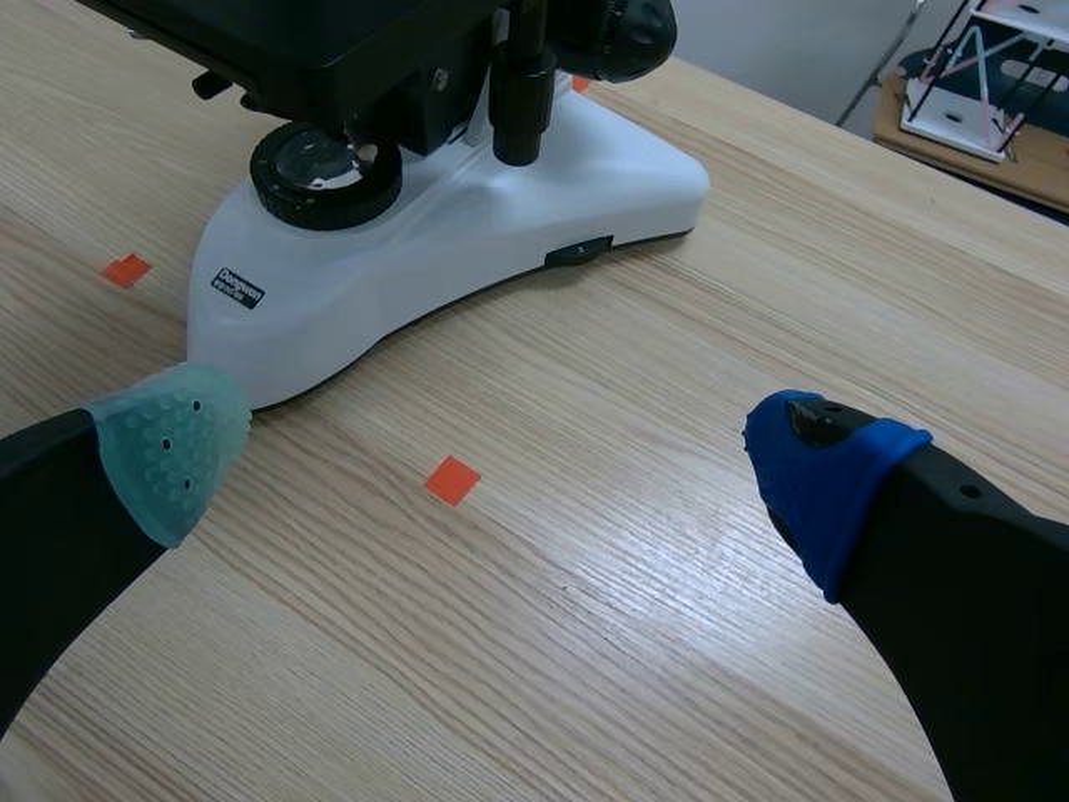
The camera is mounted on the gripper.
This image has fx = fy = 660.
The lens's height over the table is 28 centimeters.
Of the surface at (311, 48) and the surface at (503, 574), the surface at (311, 48) is higher.
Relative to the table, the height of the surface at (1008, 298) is 0 centimeters.
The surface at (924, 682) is 20 centimeters above the table.
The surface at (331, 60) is 18 centimeters above the table.
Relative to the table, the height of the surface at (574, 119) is 6 centimeters.
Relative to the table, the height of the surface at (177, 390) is 20 centimeters.
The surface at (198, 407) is 19 centimeters above the table.
